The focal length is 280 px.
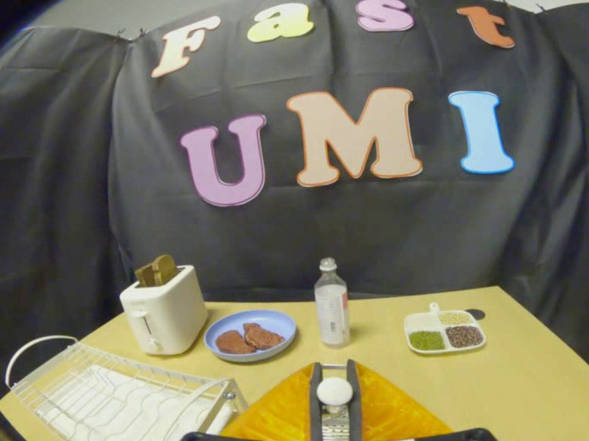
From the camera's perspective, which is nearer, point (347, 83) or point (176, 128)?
point (347, 83)

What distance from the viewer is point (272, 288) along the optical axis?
2.797 ft

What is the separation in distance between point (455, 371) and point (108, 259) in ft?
3.896

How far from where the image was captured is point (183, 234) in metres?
0.897

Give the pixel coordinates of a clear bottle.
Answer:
(332, 303)

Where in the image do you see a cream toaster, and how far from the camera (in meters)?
(164, 310), 0.509 meters

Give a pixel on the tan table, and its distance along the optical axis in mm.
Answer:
(538, 391), 226 mm

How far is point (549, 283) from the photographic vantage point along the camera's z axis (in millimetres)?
629

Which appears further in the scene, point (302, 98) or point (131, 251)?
point (131, 251)

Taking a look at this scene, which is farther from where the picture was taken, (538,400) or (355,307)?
(355,307)

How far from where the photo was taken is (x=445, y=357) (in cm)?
39.4

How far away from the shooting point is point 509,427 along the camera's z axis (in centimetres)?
18.8

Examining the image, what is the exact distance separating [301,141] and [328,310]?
0.534m

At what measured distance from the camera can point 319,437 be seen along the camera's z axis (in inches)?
2.54

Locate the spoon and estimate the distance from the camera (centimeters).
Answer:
(335, 393), 9.1 centimeters

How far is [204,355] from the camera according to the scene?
0.530 m

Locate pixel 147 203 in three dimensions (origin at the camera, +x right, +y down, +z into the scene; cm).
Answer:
(-53.1, -8.4, 92.0)

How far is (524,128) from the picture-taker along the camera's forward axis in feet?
2.027

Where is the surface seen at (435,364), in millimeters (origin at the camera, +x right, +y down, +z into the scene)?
(238, 283, 383)

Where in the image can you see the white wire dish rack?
(111,408)

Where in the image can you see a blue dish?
[250, 335]

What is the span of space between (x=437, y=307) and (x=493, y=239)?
12.91 inches

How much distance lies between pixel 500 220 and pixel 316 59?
30.95 inches
